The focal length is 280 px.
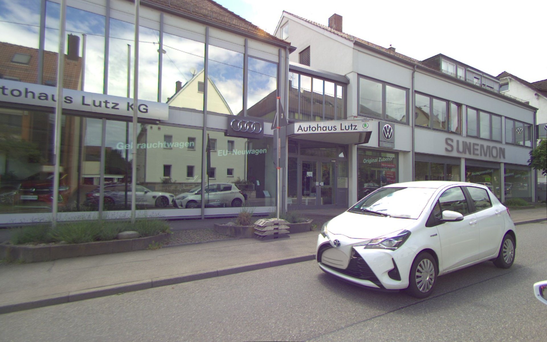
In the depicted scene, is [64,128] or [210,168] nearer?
[64,128]

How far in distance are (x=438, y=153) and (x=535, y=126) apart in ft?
43.4

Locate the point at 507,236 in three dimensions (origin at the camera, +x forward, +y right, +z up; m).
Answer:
(5.14, 4.25, -1.12)

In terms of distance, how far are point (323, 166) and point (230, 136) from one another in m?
7.43

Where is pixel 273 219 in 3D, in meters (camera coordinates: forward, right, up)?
(7.04, -0.04, -1.13)

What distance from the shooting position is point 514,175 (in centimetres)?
2401

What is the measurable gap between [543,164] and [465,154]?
15.1 ft

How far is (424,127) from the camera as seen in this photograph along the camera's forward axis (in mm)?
15853

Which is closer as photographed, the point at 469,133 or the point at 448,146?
the point at 448,146

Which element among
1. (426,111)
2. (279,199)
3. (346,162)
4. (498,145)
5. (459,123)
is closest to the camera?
(279,199)

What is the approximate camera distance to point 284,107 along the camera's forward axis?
36.7 feet

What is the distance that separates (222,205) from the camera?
977cm

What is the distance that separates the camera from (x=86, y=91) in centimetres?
760

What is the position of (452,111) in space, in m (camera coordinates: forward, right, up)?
(18.28, 11.50, 3.87)

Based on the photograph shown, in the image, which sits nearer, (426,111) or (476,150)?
(426,111)

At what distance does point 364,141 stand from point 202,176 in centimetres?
799

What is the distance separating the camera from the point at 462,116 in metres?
18.0

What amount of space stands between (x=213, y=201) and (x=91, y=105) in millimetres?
4754

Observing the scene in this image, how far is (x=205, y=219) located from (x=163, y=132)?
20.2 feet

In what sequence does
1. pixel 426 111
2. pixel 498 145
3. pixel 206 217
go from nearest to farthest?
pixel 206 217
pixel 426 111
pixel 498 145

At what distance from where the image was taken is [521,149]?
22425 mm

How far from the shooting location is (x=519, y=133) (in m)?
22.3

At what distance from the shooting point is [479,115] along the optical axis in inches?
775
